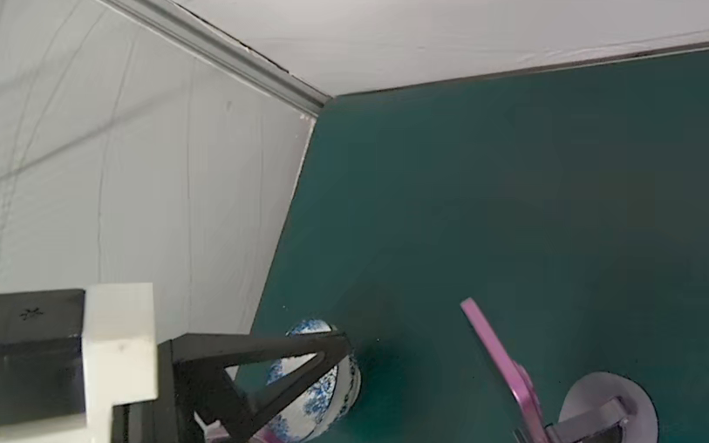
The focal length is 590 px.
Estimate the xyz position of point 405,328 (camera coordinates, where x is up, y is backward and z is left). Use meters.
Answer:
(-0.103, -0.614, -0.059)

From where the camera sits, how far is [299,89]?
886mm

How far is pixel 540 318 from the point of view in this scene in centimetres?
48.4

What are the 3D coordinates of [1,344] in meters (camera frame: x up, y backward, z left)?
(-0.037, -0.219, 0.106)

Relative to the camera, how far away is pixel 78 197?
76.0 centimetres

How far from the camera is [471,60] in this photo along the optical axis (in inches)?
24.96

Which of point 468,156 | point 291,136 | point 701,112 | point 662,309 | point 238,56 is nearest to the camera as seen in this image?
point 662,309

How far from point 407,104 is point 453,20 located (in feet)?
0.603

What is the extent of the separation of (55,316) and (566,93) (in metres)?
0.466

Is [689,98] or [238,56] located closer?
[689,98]

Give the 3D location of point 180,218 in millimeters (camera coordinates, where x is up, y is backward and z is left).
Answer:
(3, -814, 202)

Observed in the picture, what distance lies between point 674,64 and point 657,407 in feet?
0.897

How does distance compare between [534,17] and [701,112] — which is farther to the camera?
[534,17]

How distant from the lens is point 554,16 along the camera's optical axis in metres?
0.497

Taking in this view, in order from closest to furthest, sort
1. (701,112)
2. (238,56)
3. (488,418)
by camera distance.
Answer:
(701,112), (488,418), (238,56)

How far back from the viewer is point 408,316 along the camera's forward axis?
61.7 cm

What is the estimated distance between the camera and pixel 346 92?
0.852 m

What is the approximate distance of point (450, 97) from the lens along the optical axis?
2.253 ft

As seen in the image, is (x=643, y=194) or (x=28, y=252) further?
(x=28, y=252)

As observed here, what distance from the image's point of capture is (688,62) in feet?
1.479

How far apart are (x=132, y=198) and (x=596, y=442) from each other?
0.600 meters

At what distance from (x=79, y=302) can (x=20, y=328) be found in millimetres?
17

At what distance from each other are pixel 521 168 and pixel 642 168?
0.132m
